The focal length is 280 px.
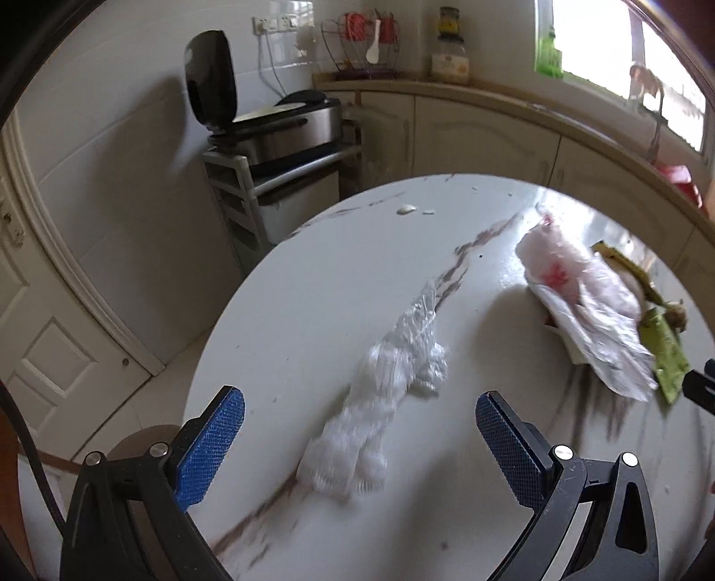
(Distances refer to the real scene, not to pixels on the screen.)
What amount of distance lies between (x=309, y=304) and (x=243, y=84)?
1025mm

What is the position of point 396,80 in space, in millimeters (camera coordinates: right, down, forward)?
(151, -892, 859)

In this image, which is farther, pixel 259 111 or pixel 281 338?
pixel 259 111

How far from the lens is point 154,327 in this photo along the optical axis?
1.029m

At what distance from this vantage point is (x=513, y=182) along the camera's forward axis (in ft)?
1.364

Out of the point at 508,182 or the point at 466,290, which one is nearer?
the point at 466,290

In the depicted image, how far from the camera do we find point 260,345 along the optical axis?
0.221m

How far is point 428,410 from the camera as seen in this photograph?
0.601 feet

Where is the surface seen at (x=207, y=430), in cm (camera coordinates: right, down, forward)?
(-5.2, 4.1, 8.7)

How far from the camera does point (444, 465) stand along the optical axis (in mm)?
158

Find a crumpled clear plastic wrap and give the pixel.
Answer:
(393, 380)

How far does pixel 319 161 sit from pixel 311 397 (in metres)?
0.831

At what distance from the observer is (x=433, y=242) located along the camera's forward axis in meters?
0.300

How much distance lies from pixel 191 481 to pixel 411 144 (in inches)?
40.49

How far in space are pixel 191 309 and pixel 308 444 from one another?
3.911ft

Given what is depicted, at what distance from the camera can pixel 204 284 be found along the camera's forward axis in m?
1.126

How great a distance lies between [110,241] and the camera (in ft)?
2.364
